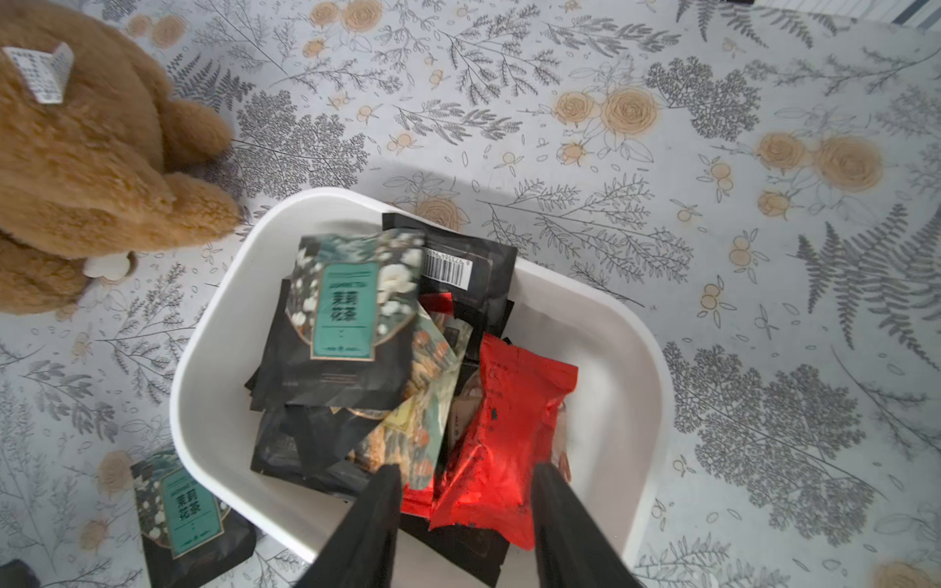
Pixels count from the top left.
**Question:** Tell me the sideways distance I'd have to cover to line up with the storage box at pixel x=214, y=357. I need it in metres. Number only. Positive means right.
**Answer:** -0.150

